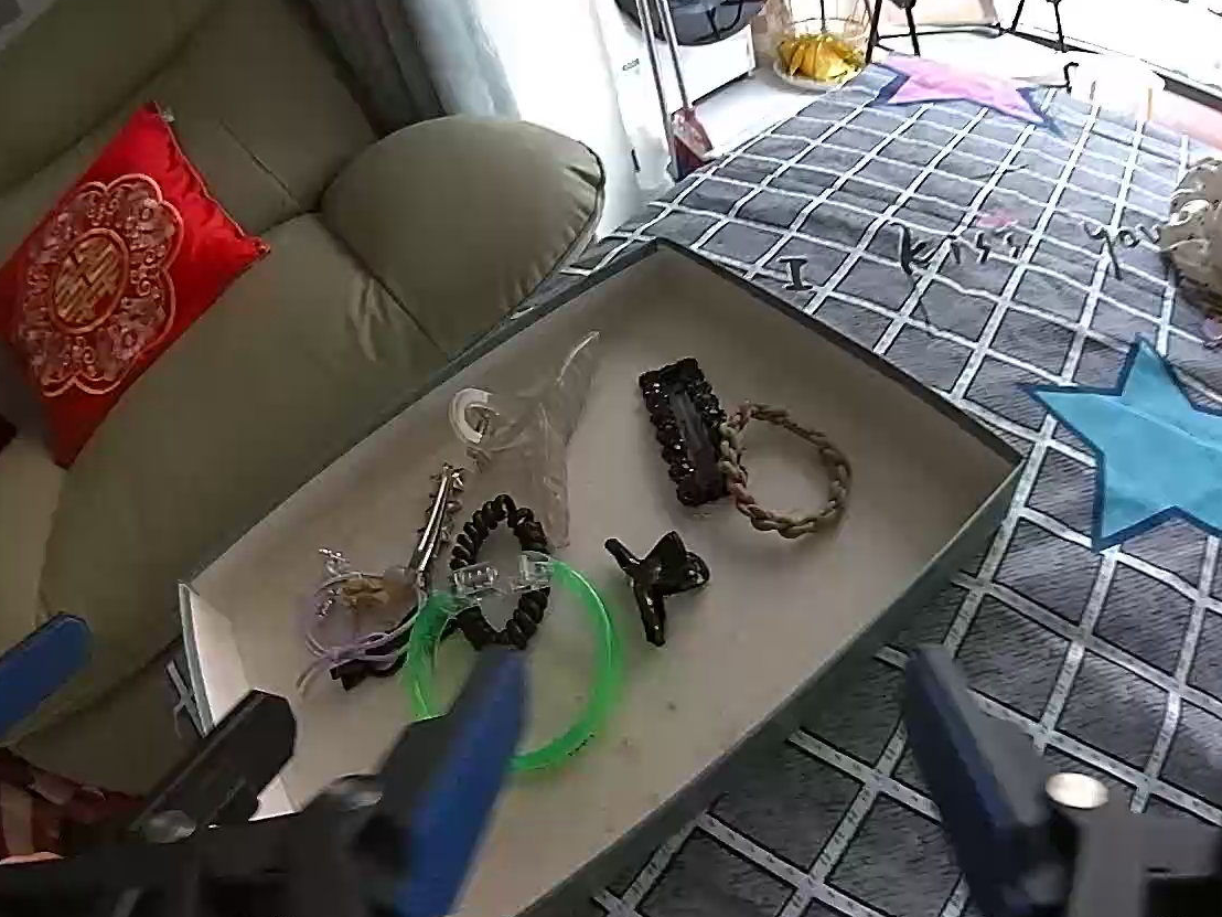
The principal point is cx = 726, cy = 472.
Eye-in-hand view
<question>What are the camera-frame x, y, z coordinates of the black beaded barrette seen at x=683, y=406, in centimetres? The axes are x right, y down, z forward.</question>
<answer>(-1.1, -3.3, 28.6)</answer>
